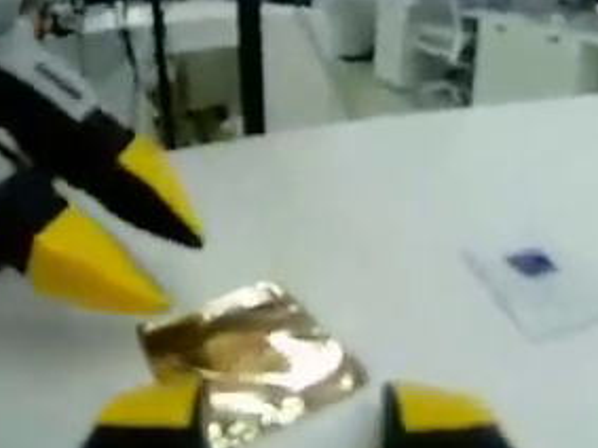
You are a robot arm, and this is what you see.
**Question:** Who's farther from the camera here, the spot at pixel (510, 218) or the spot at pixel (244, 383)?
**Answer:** The more distant is the spot at pixel (510, 218).

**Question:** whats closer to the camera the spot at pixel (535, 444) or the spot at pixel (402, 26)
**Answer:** The spot at pixel (535, 444) is nearer.

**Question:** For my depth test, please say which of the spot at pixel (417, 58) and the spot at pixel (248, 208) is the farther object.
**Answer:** The spot at pixel (417, 58) is more distant.

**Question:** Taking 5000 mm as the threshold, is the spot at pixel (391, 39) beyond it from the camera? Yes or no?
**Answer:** No

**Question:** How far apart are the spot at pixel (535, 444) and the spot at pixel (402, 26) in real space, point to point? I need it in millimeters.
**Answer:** The distance is about 3443 mm.

